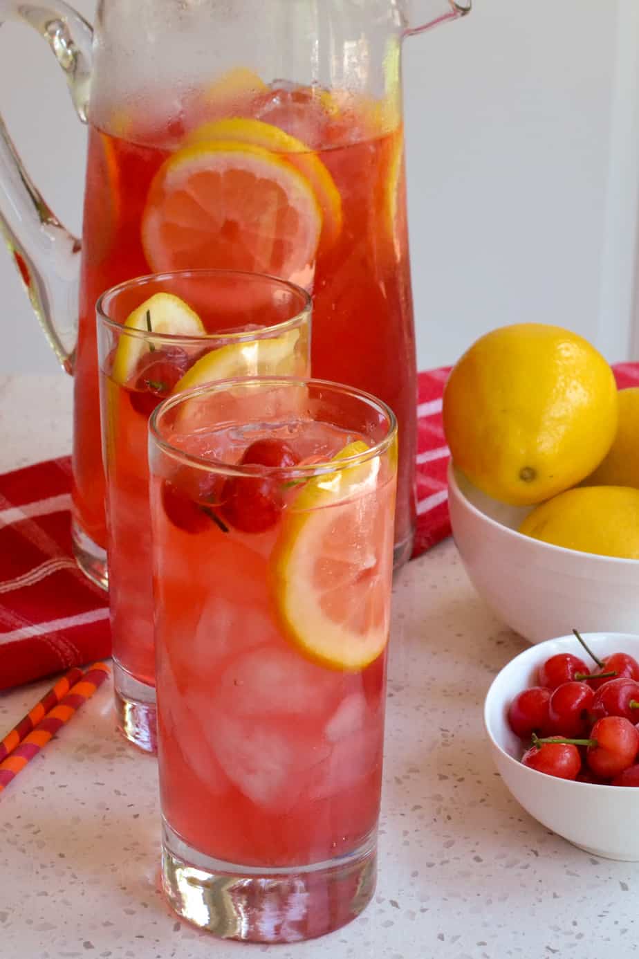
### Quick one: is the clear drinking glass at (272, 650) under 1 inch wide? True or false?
false

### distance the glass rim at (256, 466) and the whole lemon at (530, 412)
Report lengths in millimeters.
About 212 millimeters, straight-line.

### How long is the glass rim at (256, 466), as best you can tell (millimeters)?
I'd say 69 millimeters.

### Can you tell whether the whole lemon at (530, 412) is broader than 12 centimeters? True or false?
false

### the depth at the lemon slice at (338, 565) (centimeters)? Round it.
Somewhere near 57 centimeters.

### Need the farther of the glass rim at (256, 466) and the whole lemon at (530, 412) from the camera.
The whole lemon is further away.

